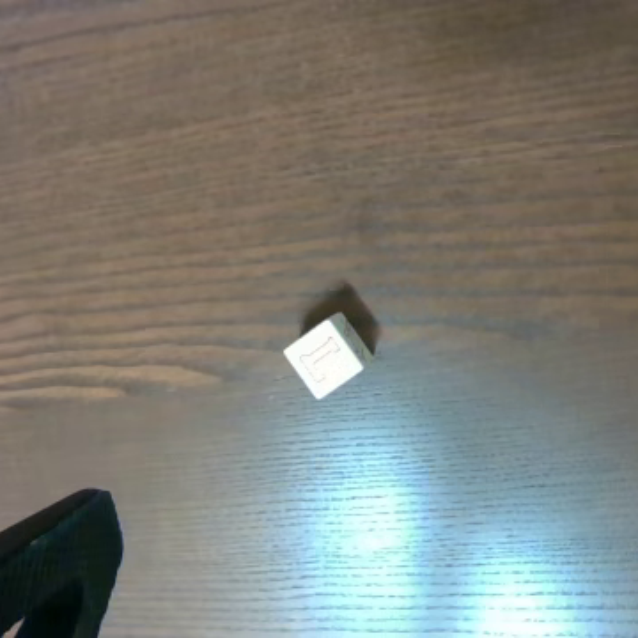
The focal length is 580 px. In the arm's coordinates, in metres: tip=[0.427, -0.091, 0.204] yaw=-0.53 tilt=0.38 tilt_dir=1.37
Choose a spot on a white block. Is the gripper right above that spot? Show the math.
White block: pixel (326, 355)
Where the gripper would land: (426, 347)
Error right in the image ≈ -0.048 m
Error up in the image ≈ -0.001 m
Image right, in the arm's axes = (cos(yaw), sin(yaw)) = (cos(-0.53), sin(-0.53)) = (0.863, -0.506)
Image up, in the arm's axes = (-sin(yaw), cos(yaw)) = (0.506, 0.863)
Move = error right × image right + error up × image up = -0.048 × (0.863, -0.506) + (-0.001) × (0.506, 0.863) = (-0.042, 0.023) m
New position = tip + move = (0.427, -0.091) + (-0.042, 0.023) = (0.385, -0.068) m
Length of the move = √((-0.042)² + 0.023²) = 0.048 m
Lined up (within 0.02 m)? 0.048 ≥ 0.02, so no
